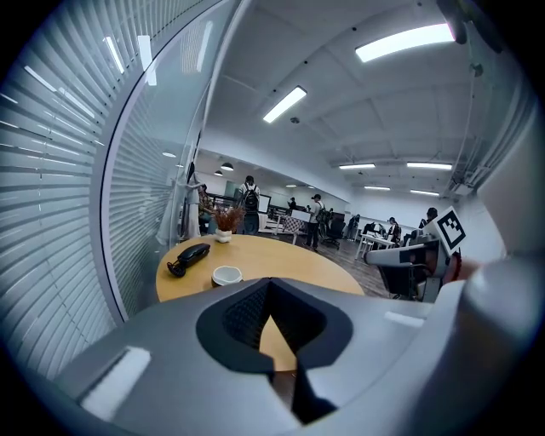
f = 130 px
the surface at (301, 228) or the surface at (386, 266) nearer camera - The surface at (386, 266)
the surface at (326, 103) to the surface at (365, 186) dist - 4.59 m
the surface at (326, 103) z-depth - 2.38 m
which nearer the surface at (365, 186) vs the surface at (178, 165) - The surface at (178, 165)
